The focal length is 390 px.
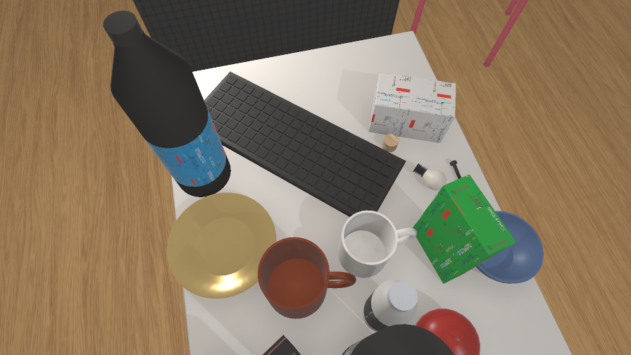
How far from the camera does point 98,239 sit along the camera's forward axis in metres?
1.460

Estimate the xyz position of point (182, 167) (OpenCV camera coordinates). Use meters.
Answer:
(-0.181, -0.013, 0.529)

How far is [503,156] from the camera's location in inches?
64.08

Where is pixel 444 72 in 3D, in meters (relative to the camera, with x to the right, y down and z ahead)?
(0.601, -0.489, 1.821)

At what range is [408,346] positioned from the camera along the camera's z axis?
0.283 meters

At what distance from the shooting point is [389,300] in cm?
41.4

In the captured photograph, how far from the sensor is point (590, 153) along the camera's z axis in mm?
1637

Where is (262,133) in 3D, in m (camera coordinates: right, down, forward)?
(-0.089, -0.074, 0.653)

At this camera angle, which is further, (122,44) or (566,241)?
(566,241)

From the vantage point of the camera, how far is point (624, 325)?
1.341 m

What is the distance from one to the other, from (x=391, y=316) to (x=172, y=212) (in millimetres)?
1253

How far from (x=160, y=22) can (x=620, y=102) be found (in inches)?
76.96

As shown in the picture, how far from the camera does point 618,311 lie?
53.59 inches

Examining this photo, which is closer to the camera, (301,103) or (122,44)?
(122,44)

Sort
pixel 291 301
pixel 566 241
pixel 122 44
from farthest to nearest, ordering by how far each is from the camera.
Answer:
pixel 566 241 → pixel 291 301 → pixel 122 44

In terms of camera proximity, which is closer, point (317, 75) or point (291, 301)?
point (291, 301)

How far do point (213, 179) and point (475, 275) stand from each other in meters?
0.414

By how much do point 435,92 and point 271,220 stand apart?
0.326m

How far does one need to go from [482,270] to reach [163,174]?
1353 mm

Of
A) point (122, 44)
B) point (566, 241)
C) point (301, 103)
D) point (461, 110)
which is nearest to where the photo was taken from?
point (122, 44)

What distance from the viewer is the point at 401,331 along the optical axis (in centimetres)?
30.8

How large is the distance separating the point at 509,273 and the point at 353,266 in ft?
0.759

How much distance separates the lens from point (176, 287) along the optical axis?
54.57 inches
